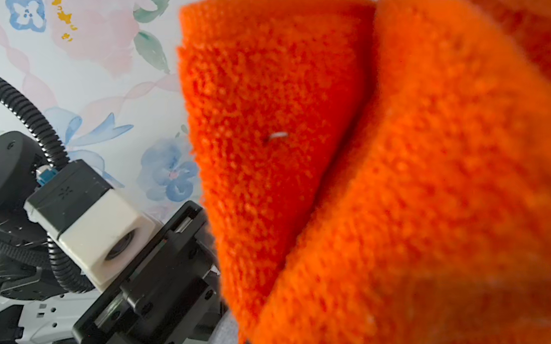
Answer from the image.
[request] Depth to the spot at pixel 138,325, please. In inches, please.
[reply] approximately 8.7 in
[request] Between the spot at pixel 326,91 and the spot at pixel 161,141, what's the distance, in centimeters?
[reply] approximately 71.5 cm
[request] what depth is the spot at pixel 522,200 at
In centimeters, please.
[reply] approximately 4.9 cm
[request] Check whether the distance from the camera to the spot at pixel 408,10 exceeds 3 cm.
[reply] yes
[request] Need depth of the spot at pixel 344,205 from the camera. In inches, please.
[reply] approximately 2.5 in
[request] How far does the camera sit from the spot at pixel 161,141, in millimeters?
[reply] approximately 734 mm
